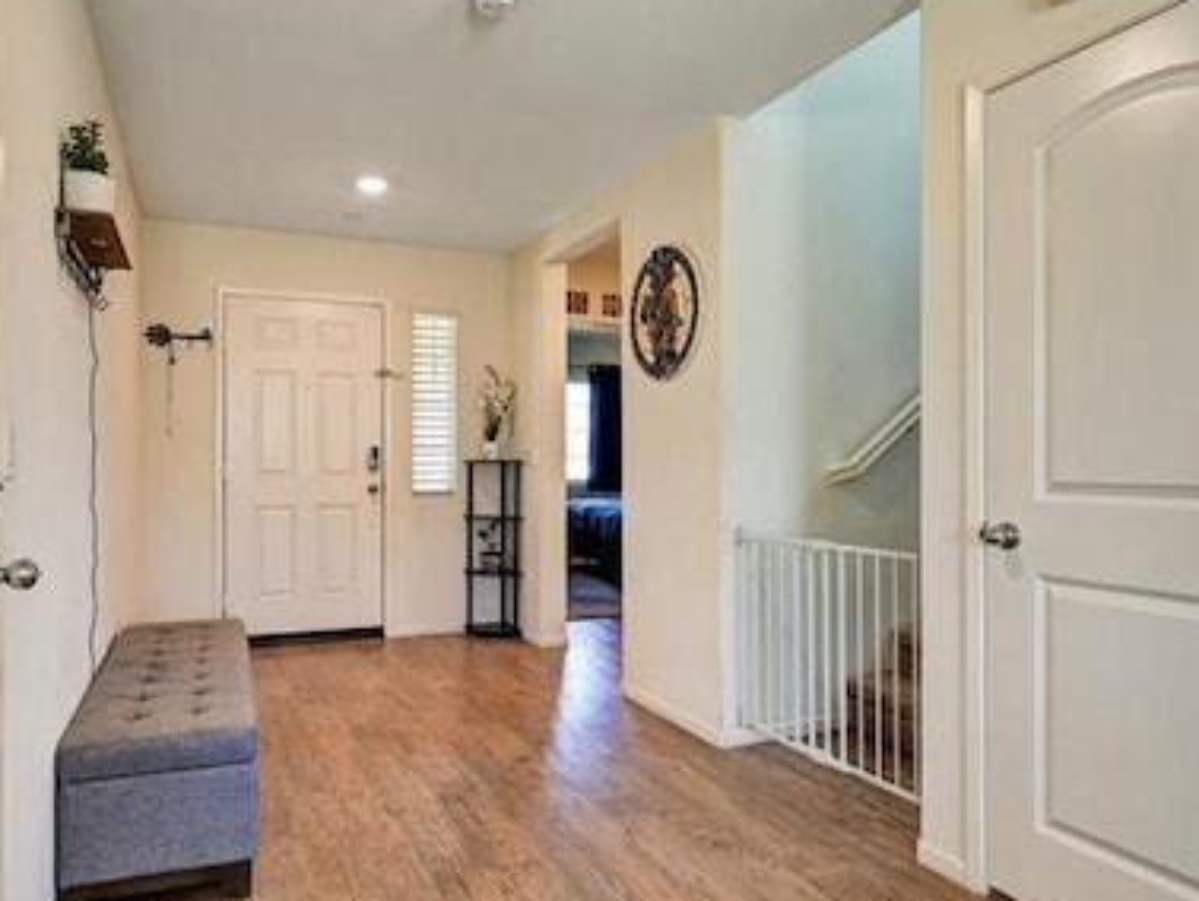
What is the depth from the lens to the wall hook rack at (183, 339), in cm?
467.6
